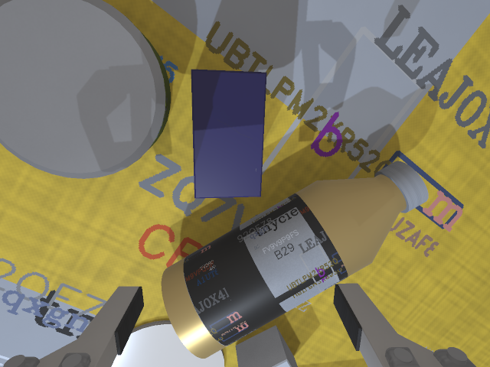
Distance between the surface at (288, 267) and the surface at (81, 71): 14 centimeters
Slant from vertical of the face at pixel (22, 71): 90°
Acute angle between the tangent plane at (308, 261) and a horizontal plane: 17°
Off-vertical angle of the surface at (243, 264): 44°
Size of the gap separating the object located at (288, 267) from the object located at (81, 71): 6 centimeters
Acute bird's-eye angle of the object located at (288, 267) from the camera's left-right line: 29°
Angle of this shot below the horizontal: 71°
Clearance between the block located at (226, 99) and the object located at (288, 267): 2 centimeters
